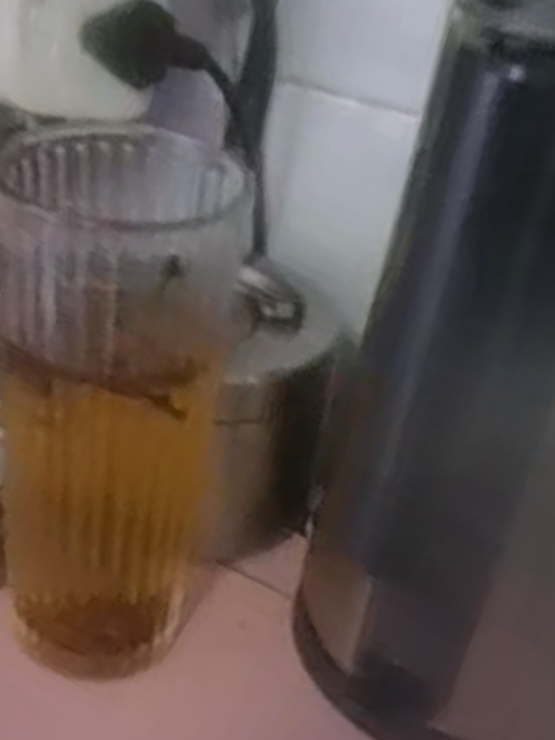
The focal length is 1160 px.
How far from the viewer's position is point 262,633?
1.548ft

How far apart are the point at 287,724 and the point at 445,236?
0.735ft

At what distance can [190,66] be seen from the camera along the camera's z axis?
1.617 ft

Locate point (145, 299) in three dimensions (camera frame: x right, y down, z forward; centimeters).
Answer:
(-4.0, -2.1, 34.8)

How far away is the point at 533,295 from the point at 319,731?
203 millimetres

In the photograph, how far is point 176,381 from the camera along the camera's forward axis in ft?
1.214

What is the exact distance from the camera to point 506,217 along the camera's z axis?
0.949 feet

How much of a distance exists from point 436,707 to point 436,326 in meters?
0.160

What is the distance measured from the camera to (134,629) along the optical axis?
16.98 inches

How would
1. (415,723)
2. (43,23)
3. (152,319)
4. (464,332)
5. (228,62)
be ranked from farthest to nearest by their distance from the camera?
(228,62) → (43,23) → (415,723) → (152,319) → (464,332)

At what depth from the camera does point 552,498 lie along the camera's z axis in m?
0.384

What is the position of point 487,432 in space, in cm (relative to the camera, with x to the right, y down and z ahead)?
(5.9, 1.9, 33.7)

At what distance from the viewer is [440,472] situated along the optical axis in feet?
1.088

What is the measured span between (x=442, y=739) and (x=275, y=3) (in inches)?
12.72

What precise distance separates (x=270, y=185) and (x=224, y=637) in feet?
0.729

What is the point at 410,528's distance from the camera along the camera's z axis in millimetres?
333

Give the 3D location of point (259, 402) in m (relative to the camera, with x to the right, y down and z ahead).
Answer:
(-0.008, 0.014, 0.474)

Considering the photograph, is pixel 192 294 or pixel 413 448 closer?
pixel 413 448

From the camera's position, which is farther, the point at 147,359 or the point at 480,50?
the point at 147,359

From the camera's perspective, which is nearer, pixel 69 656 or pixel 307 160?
pixel 69 656

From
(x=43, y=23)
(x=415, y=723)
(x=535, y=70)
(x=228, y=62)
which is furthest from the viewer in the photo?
(x=228, y=62)

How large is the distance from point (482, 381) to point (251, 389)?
16.4 cm

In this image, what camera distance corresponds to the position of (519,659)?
15.64 inches
